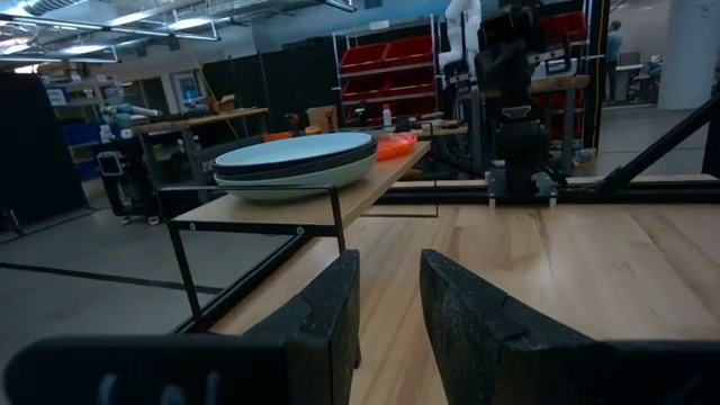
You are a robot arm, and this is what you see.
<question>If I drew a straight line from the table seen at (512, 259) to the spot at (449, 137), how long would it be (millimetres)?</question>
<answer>2885 mm.</answer>
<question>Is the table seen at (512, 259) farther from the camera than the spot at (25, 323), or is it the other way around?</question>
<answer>The spot at (25, 323).</answer>
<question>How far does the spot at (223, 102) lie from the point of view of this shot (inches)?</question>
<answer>162.0 in.</answer>
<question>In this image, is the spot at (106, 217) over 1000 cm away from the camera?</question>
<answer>No.</answer>
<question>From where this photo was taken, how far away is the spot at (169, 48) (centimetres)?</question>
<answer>494.0 cm.</answer>
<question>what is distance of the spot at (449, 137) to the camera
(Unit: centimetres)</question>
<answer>325.7 cm.</answer>
